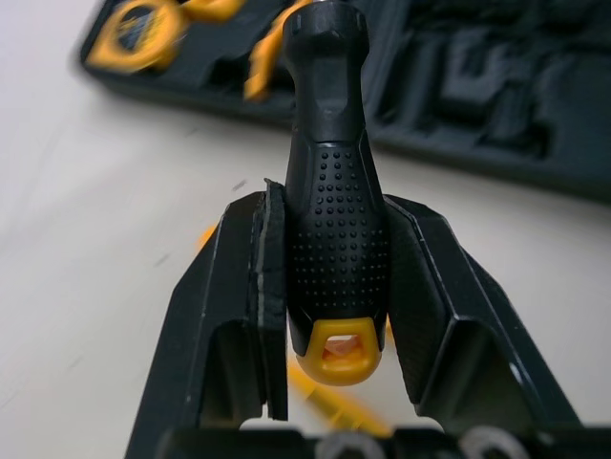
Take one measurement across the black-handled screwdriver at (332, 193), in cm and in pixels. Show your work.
Actual size ≈ 2.1 cm
Edge pixels: (286, 194), (381, 192)
Apparent size = √((381 - 286)² + (194 - 192)²) = 95 px
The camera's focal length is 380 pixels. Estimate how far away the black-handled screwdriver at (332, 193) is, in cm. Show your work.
Distance from the camera = focal length × actual size / apparent size = 380 × 2.1 / 95 = 8.4 cm
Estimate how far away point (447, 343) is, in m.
0.06
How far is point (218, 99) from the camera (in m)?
0.23
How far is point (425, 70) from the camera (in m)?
0.21
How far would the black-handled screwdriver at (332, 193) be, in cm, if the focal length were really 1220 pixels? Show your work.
Distance from the camera = focal length × actual size / apparent size = 1220 × 2.1 / 95 = 27.0 cm
